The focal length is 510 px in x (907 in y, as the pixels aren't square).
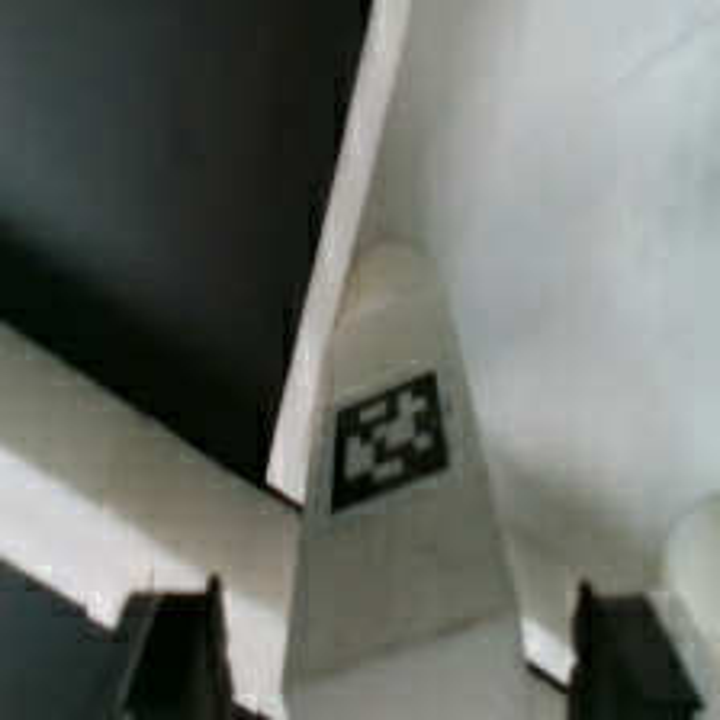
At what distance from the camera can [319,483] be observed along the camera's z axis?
88mm

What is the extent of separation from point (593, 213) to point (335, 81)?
0.243 feet

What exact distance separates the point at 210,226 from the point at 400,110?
0.057m

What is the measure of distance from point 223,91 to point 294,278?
35 millimetres

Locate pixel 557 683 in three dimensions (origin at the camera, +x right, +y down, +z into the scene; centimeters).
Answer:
(6.9, 6.6, 18.2)

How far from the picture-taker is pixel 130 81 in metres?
0.138

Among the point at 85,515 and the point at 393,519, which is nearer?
the point at 393,519

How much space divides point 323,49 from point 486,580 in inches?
3.82

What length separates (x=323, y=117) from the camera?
13.9 cm

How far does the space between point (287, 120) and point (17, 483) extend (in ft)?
0.298

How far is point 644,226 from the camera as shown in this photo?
143 millimetres

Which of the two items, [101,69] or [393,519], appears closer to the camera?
[393,519]

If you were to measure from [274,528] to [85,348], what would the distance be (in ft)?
0.216

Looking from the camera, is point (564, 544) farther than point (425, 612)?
Yes

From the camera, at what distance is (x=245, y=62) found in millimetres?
136

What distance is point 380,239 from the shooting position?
144mm

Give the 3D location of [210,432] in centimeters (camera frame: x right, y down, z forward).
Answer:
(-4.9, 1.4, 16.2)

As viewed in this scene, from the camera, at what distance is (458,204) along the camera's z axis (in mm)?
142

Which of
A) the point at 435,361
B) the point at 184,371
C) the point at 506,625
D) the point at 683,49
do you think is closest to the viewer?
the point at 506,625

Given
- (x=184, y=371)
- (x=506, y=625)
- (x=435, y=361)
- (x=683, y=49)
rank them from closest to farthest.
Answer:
(x=506, y=625) → (x=435, y=361) → (x=683, y=49) → (x=184, y=371)

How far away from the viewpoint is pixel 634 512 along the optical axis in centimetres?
16.4

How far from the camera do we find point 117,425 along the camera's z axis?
159 mm

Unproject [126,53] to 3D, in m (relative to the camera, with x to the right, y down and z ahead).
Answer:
(-0.063, -0.045, 0.136)
